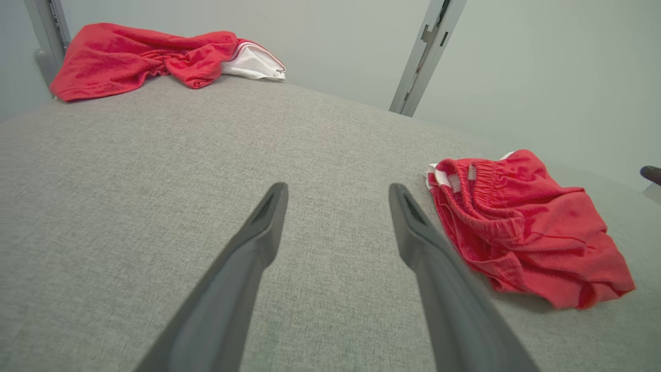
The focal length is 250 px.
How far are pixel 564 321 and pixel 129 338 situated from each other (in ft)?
1.016

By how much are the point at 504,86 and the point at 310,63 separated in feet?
1.802

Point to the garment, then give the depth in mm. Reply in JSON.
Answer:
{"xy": [521, 227], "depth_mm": 178}

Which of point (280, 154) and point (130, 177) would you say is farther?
point (280, 154)

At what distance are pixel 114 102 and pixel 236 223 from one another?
0.240m

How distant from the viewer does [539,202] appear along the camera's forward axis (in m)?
0.220

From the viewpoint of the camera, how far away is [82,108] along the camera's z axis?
26.8 cm

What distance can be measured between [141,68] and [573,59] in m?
0.966

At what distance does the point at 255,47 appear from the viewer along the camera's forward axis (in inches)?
16.91

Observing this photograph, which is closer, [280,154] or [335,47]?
[280,154]

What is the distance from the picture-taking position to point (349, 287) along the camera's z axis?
17.8cm

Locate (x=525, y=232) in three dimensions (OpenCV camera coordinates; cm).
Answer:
(14.6, 4.2, 18.4)

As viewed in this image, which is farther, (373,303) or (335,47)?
(335,47)

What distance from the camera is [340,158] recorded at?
0.283 meters

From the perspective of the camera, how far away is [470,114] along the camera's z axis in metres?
0.752

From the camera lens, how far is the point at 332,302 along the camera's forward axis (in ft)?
0.553

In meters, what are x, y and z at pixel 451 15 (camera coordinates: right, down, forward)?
(0.297, -0.400, 0.610)

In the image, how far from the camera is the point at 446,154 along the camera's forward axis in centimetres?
35.2
